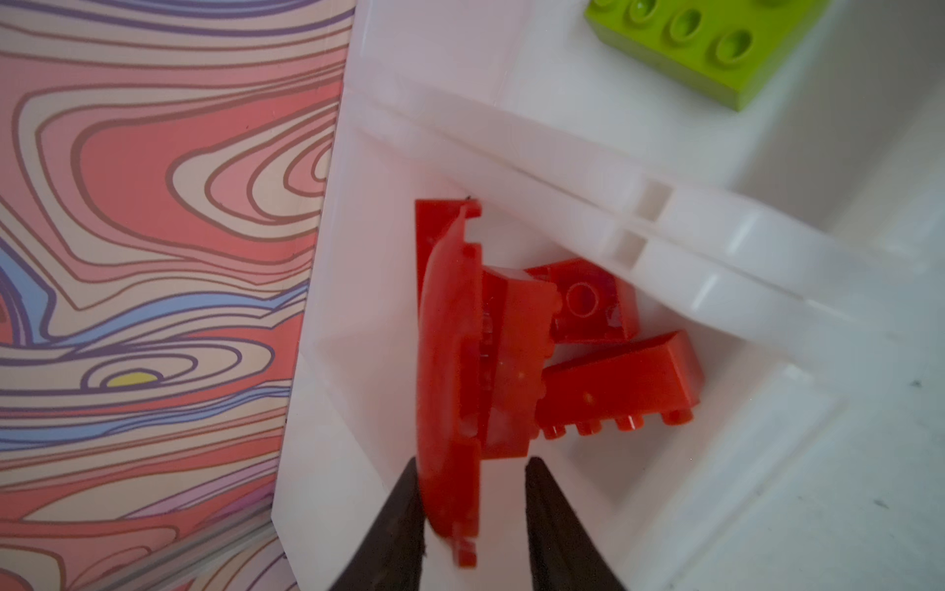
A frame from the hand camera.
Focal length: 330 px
with the green brick located at (716, 44) stationary, does the gripper need to move left to line up with it? (Y/N)
=> N
Does the green brick located at (716, 44) need to move down or up in the image so that it reaches the red block located at (641, 378)?
=> down
Name the horizontal side of the gripper, as seen in the picture, where the red block located at (641, 378) is.
=> right
Would 10 cm of travel straight ahead put the fingertips further forward than the green brick located at (716, 44)? (Y/N)
=> Y
